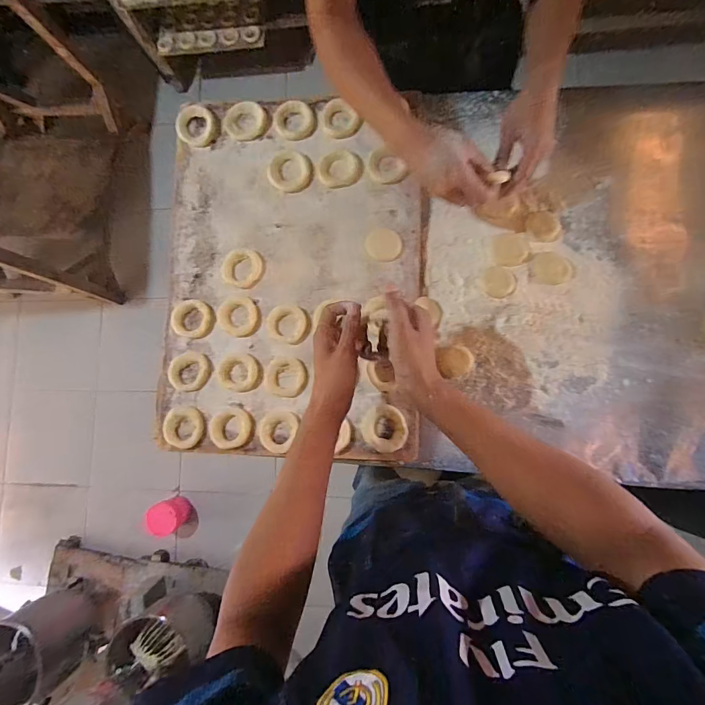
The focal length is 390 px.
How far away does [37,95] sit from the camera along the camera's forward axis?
66.88 inches

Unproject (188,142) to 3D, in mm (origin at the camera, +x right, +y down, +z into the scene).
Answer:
(-288, -368, 690)

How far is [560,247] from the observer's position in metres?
0.63

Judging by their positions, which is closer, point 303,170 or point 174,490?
point 303,170

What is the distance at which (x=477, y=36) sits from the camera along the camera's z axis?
2.164 ft

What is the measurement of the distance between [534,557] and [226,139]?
0.76 metres

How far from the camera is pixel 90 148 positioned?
1.66 m

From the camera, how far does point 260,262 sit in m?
0.67

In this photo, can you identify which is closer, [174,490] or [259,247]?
[259,247]

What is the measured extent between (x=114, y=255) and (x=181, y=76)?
0.84 m

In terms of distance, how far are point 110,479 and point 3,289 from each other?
943 mm

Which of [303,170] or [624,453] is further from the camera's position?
[303,170]

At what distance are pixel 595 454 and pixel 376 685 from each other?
49.6 cm

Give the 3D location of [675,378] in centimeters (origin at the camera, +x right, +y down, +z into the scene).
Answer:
(49.9, 4.0, 60.8)

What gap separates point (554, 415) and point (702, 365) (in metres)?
0.24

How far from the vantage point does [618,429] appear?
602mm

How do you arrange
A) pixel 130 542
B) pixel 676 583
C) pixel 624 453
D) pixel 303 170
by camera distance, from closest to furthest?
pixel 676 583
pixel 624 453
pixel 303 170
pixel 130 542

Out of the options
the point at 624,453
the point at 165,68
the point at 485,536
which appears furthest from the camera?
the point at 165,68

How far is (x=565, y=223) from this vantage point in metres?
0.64

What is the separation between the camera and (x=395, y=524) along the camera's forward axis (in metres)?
0.54

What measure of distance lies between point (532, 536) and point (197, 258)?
639mm

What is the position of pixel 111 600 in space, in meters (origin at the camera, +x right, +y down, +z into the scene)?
(-0.872, 0.899, 1.428)

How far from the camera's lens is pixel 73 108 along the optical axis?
5.659ft
